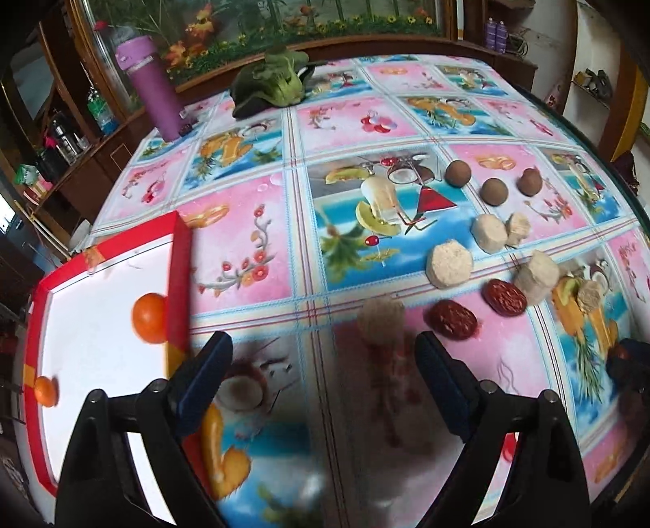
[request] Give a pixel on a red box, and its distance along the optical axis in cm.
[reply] column 180, row 268, 15.6cm
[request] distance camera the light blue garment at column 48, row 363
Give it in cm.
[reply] Not visible
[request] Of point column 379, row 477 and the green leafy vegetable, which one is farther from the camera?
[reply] The green leafy vegetable
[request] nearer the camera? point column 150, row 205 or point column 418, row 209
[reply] Point column 418, row 209
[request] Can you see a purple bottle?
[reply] Yes
